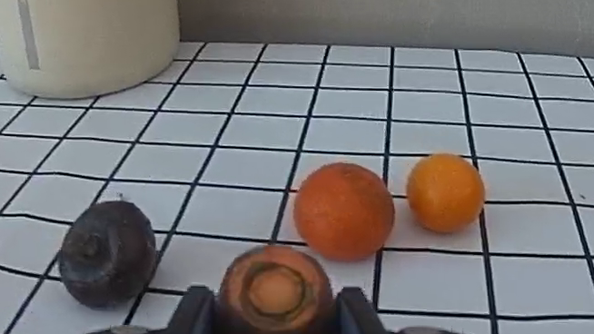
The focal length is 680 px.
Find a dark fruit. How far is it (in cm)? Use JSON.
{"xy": [108, 253], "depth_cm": 25.7}
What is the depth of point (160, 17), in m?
0.446
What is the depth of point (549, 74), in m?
0.448
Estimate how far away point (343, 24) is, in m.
0.520
